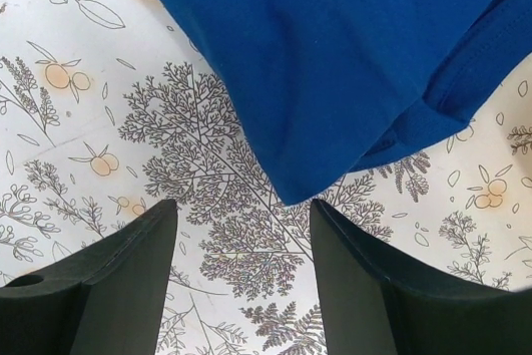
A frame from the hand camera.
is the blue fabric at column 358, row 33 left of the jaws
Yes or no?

No.

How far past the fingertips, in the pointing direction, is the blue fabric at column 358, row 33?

4 centimetres.

